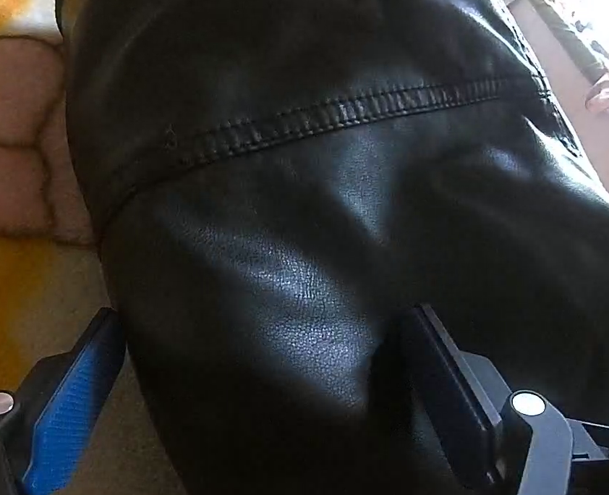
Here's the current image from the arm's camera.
Of the surface at 199,314 and the surface at 393,184, the one with the larger depth is the surface at 393,184.
Of the surface at 40,382 and the surface at 112,145, the one with the larger depth is the surface at 112,145.
Of the surface at 209,187 and the surface at 457,389, the one with the larger depth is the surface at 209,187.
As far as I can tell, the surface at 165,329 is 105 mm from the camera.
The direct distance between the surface at 209,187 and the surface at 457,389 works out to 76 mm.
Taking depth into account, the surface at 393,184 and the surface at 165,329 are 75 mm apart.
The Euclidean distance from the surface at 40,382 to the surface at 199,314 measures 40 mm.
